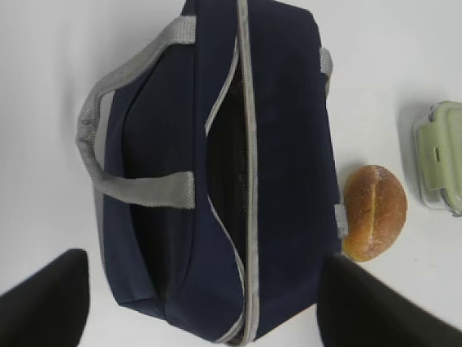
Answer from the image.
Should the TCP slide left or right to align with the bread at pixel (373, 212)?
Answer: Right
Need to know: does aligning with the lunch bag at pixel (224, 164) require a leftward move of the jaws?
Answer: No
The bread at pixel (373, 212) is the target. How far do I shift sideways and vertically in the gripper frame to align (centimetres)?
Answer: 18.5 cm to the right, 11.4 cm down
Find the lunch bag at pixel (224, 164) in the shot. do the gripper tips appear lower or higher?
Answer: Lower
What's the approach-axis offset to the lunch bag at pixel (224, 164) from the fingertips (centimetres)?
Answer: 15.8 cm
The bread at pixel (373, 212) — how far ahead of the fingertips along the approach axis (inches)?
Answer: 11.8 in
